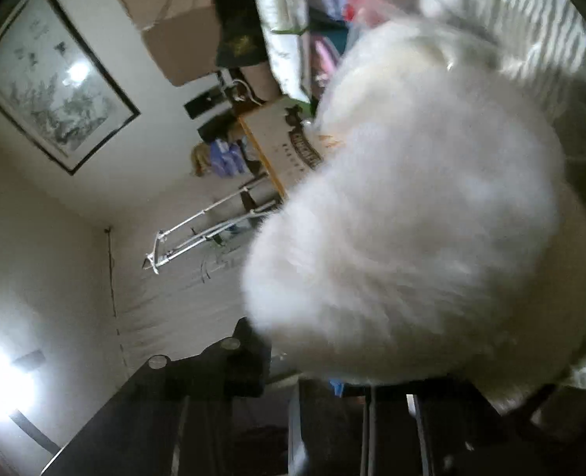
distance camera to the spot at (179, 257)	1.9 m
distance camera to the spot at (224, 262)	1.8 m
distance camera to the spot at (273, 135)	0.3 m
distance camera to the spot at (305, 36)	0.2 m
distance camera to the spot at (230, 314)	1.7 m
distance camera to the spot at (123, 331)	1.8 m
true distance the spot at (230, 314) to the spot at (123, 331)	1.2 m
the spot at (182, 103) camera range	1.6 m
